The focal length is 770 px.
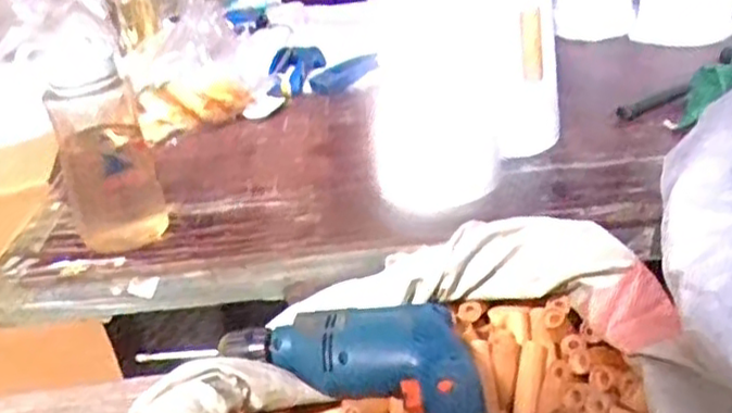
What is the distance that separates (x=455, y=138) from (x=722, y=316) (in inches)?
25.15

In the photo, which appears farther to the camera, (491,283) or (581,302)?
(491,283)

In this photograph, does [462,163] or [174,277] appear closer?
[174,277]

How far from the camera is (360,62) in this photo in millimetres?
1244

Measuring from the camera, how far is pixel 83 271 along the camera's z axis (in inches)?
29.67

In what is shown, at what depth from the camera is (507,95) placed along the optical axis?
91.7 centimetres

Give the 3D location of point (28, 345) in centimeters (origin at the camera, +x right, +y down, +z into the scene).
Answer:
(-46.1, 18.9, 105.2)

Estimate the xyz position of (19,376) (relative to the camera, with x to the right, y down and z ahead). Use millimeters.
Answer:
(-479, 234, 1063)

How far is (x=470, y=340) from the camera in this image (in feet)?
2.216

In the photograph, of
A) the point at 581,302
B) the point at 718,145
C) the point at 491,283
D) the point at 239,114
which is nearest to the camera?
the point at 718,145

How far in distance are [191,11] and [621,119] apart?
598 mm

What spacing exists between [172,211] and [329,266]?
18.5cm

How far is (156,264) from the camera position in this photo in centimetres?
76.5

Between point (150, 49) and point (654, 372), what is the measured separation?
0.776 m

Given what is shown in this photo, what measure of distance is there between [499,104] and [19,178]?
624mm

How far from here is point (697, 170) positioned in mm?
598

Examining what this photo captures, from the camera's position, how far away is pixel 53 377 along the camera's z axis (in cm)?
107.0

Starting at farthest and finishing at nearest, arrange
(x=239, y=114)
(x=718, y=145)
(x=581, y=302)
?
1. (x=239, y=114)
2. (x=581, y=302)
3. (x=718, y=145)

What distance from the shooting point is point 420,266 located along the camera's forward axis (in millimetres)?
758

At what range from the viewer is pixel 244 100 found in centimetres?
109.7

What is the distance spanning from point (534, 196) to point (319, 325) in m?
0.275

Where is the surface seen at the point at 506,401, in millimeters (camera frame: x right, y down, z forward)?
(119, 165, 652)

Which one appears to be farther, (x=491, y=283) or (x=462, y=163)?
(x=462, y=163)
